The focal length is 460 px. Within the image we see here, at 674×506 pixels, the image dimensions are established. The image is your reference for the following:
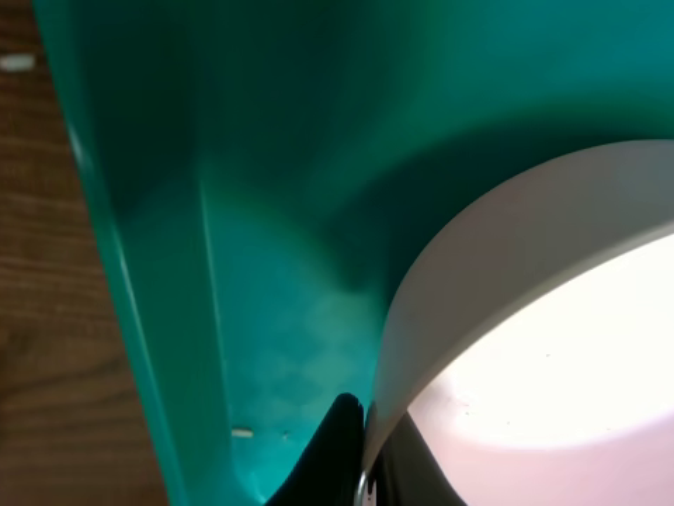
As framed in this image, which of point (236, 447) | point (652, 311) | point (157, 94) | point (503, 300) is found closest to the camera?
point (503, 300)

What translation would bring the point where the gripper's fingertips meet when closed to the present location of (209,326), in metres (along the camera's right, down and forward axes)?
(-0.038, -0.015, 0.025)

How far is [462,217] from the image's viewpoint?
0.096 m

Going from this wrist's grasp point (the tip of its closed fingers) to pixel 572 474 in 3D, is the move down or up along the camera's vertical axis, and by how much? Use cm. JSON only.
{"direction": "down", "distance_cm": 3.0}

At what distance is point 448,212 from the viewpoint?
0.100 metres

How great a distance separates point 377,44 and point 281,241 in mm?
47

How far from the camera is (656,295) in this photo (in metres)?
0.105

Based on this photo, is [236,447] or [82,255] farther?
[236,447]

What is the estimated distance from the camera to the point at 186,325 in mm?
113

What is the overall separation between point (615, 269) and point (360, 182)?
63 mm

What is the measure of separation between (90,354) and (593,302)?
0.438 ft

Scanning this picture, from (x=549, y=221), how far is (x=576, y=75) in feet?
0.105

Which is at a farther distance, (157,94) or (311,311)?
(311,311)

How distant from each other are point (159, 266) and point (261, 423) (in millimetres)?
68

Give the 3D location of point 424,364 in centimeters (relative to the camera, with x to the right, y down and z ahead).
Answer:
(1.4, 1.8, 7.2)

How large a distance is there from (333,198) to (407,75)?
0.097ft

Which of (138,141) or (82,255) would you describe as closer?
(138,141)

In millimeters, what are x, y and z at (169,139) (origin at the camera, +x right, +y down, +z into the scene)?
(-33, -22, 92)

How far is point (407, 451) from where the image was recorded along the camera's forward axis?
0.067 meters

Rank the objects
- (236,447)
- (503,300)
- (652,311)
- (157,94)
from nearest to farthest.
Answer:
1. (503,300)
2. (157,94)
3. (652,311)
4. (236,447)

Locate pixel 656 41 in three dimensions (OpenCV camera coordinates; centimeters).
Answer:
(5.8, -3.9, 7.9)

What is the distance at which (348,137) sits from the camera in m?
0.092

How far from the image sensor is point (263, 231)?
105 millimetres

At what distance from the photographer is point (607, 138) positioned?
89 mm

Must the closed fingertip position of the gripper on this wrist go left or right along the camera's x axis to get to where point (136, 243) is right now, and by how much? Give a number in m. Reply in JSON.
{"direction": "left", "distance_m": 0.046}

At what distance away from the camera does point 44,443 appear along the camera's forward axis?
0.505ft

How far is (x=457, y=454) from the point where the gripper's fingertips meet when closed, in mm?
47
